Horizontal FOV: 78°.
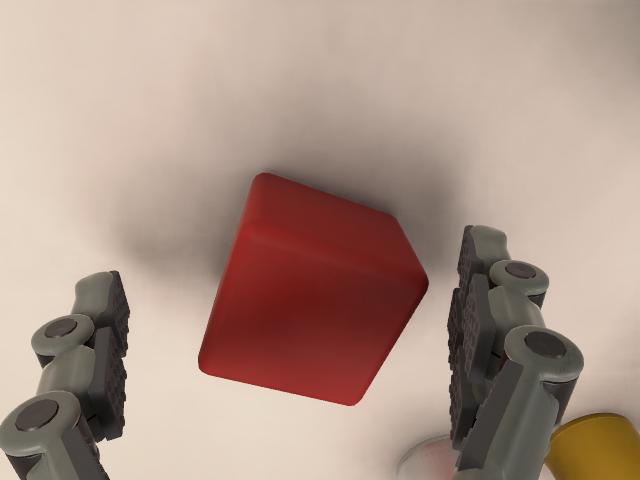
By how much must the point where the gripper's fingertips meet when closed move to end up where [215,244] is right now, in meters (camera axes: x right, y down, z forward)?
(-0.033, -0.014, 0.019)

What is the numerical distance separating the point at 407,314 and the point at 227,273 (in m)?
0.056

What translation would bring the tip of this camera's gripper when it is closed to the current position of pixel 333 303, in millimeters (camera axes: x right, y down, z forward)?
(14, 3, -26)

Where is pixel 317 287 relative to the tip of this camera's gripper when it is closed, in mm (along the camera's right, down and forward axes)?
(9, -3, -29)

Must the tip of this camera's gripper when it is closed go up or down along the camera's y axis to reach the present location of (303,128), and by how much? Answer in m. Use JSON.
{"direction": "up", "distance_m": 0.057}

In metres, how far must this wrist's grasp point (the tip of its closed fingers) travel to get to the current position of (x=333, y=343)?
0.028

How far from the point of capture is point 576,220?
16.8 centimetres

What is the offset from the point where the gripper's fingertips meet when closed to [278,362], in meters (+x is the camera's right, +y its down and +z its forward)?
(-0.004, 0.023, -0.016)

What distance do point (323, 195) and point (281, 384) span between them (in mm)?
68

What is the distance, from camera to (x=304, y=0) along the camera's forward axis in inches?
4.92

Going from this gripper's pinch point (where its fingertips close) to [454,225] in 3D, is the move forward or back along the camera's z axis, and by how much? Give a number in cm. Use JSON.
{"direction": "forward", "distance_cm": 2.1}

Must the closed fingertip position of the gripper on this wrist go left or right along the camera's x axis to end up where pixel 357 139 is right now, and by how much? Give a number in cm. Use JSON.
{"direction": "right", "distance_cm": 2.4}

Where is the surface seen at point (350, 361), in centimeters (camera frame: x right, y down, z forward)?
(1.0, 4.0, 13.0)

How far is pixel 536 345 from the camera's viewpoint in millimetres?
83

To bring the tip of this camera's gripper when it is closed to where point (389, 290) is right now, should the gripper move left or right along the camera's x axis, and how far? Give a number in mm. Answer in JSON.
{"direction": "right", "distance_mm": 30}

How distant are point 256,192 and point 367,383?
0.245 feet

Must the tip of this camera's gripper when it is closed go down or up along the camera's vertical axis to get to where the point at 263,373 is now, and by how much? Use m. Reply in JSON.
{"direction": "down", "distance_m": 0.027}

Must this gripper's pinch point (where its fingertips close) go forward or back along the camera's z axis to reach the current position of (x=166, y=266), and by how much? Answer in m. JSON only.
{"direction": "forward", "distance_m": 0.022}

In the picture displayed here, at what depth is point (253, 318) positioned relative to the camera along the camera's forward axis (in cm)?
12.0

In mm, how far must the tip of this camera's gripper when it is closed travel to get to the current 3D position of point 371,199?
46
